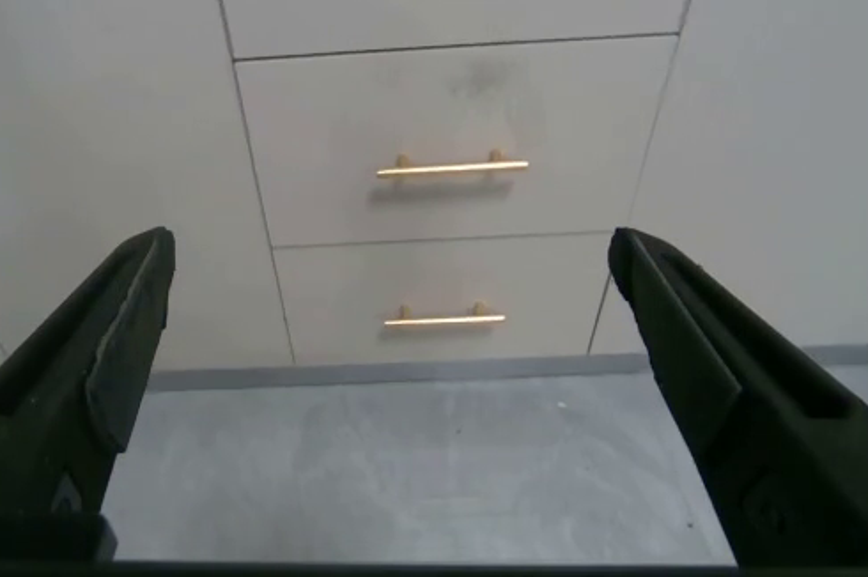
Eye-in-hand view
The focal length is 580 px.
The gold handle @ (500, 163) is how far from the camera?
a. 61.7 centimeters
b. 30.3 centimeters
a
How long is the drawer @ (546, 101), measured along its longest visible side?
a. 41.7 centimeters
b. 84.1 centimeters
a
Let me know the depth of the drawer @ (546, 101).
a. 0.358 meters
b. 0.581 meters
b
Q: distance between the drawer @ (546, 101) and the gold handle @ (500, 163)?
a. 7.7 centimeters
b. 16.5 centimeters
a
